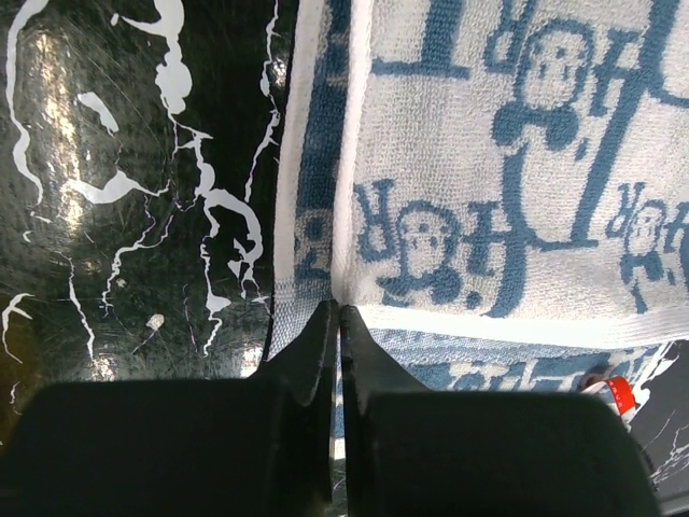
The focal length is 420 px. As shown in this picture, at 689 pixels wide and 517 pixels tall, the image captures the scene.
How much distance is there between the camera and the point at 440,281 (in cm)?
15.5

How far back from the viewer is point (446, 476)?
0.030m

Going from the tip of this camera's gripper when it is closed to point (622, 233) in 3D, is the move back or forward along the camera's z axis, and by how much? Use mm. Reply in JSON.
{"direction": "forward", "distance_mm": 26}

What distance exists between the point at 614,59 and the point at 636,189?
0.056 metres

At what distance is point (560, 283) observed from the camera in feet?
0.557

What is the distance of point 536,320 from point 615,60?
98 millimetres

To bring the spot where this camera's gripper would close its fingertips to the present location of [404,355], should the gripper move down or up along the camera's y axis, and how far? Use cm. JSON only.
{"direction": "down", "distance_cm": 2.1}

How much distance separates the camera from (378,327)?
0.161m

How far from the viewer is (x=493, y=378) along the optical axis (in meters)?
0.214

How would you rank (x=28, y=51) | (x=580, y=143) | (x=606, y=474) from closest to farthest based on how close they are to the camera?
(x=606, y=474) < (x=28, y=51) < (x=580, y=143)

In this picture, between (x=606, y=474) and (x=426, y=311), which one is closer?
(x=606, y=474)

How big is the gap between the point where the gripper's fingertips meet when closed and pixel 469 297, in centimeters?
5.1

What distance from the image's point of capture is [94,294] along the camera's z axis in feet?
0.423

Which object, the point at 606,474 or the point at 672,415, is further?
the point at 672,415

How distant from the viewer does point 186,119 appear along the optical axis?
0.365ft

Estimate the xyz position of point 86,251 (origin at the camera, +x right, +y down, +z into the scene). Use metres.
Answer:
(-0.076, -0.003, 0.121)

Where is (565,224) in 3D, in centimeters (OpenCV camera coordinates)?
(8.6, -1.5, 16.3)

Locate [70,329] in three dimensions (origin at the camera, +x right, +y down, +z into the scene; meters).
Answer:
(-0.088, 0.021, 0.132)

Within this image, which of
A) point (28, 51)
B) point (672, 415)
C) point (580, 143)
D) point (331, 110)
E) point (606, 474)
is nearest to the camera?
point (606, 474)

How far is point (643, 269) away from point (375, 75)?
0.153 m

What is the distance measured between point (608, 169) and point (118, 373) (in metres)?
0.194

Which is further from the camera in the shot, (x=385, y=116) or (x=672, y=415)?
(x=672, y=415)

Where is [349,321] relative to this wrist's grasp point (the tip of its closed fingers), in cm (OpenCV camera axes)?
(0.3, -0.2, -2.8)

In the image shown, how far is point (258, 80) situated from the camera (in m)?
0.112

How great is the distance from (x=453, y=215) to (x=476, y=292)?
0.034 meters

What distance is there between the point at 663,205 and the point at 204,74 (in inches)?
7.29

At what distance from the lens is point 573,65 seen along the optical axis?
0.429ft
